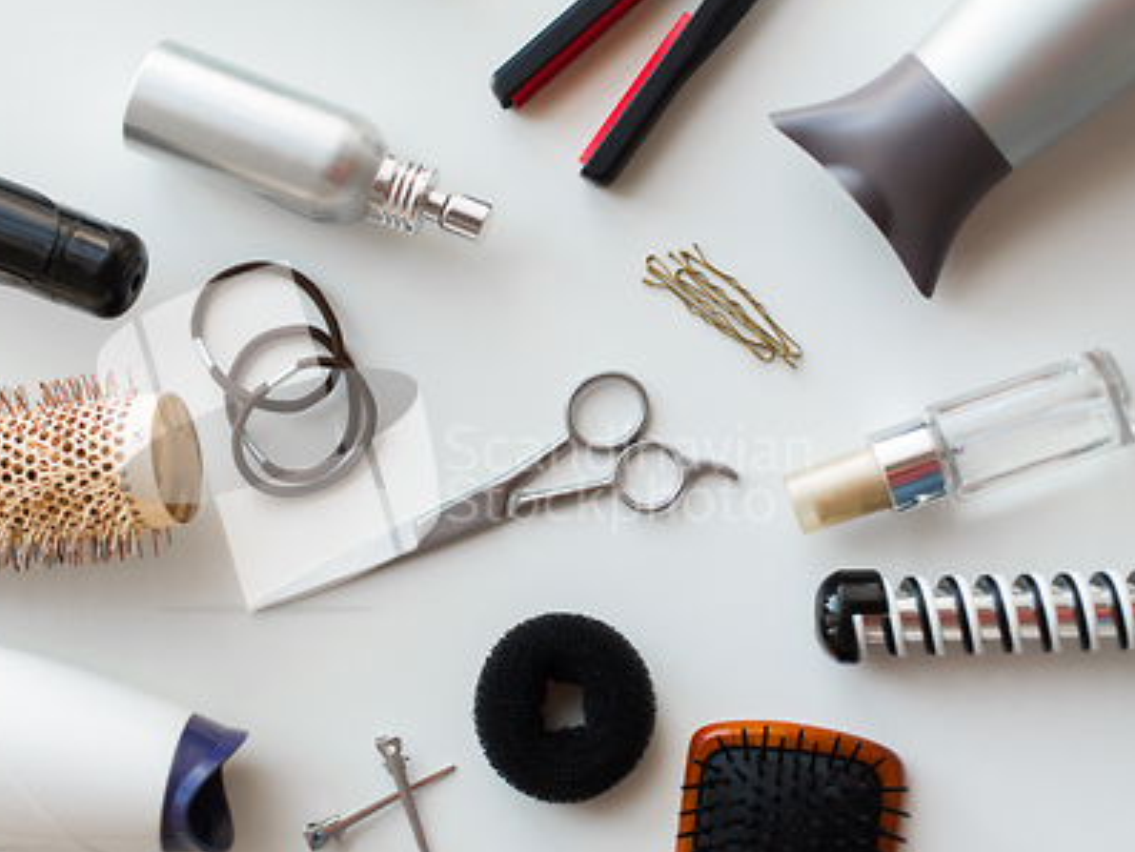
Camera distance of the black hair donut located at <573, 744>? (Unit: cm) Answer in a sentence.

The distance from the camera to the black hair donut located at <573, 744> is 46.6 centimetres.

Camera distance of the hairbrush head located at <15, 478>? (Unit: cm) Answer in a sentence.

The distance from the camera to the hairbrush head located at <15, 478> is 45.1 centimetres.

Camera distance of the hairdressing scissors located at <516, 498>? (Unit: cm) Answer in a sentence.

The distance from the camera to the hairdressing scissors located at <516, 498> is 48.7 centimetres.

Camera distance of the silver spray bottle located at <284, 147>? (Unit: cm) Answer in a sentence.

The distance from the camera to the silver spray bottle located at <284, 147> is 46.4 centimetres.

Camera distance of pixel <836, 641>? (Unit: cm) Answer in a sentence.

The distance from the camera to pixel <836, 641> is 46.4 centimetres.

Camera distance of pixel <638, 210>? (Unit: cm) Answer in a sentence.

The distance from the camera to pixel <638, 210> is 49.3 centimetres.

